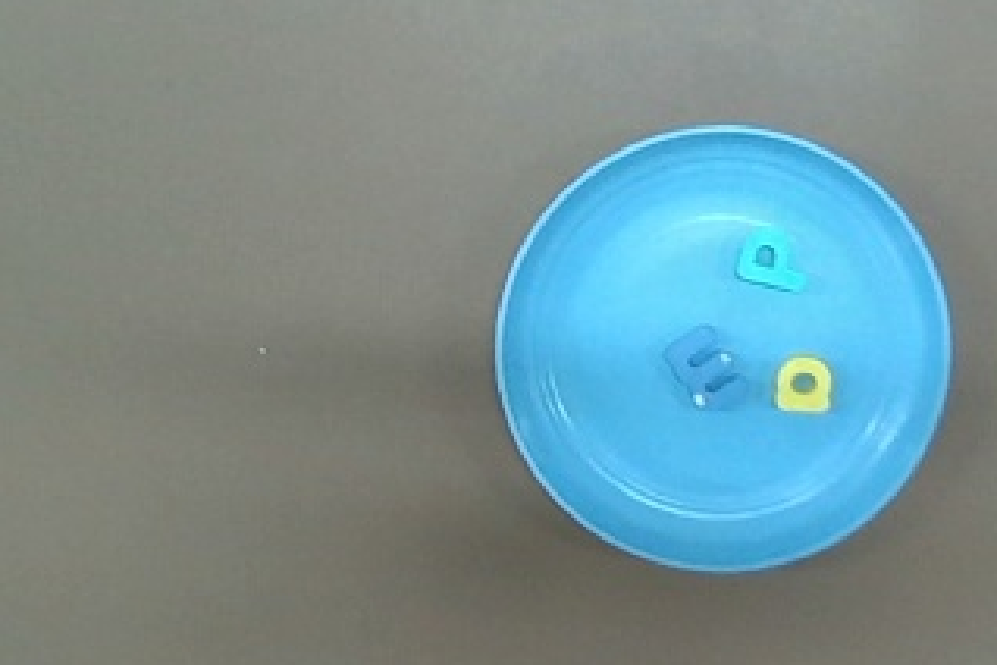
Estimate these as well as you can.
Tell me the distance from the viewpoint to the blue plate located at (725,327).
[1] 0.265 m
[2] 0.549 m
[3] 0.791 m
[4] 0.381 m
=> 2
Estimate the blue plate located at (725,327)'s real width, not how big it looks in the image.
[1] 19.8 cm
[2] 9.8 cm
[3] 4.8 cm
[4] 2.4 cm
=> 1
